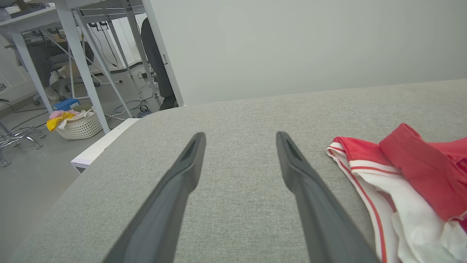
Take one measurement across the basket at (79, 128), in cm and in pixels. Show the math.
Real size ~ 13.4 cm
Edges: (75, 120), (84, 138)
Apparent size = sqrt((84 - 75)**2 + (138 - 120)**2) = 20 px
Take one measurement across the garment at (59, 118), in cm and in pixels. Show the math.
Real size ~ 16.3 cm
Edges: (47, 127), (69, 112)
Apparent size = sqrt((69 - 47)**2 + (127 - 112)**2) = 27 px
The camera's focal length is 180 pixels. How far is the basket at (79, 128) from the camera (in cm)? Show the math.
Depth = focal length * real size / apparent size = 180 * 13.4 / 20 = 120.6 cm
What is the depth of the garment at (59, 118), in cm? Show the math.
Depth = focal length * real size / apparent size = 180 * 16.3 / 27 = 108.7 cm
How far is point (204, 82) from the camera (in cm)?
71.8
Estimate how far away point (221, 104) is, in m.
0.47
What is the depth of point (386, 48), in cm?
56.8
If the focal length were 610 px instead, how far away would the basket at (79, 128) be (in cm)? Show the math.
Depth = focal length * real size / apparent size = 610 * 13.4 / 20 = 408.7 cm
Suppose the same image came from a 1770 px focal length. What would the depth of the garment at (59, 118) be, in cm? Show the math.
Depth = focal length * real size / apparent size = 1770 * 16.3 / 27 = 1068.6 cm
